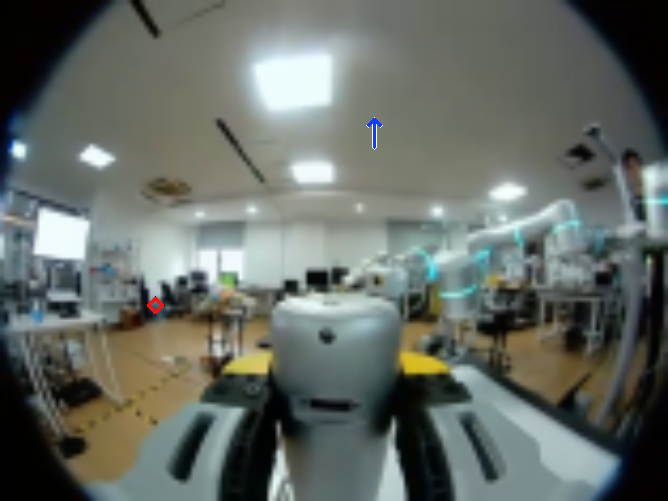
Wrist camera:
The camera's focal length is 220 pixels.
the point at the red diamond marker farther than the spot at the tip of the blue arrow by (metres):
1.5
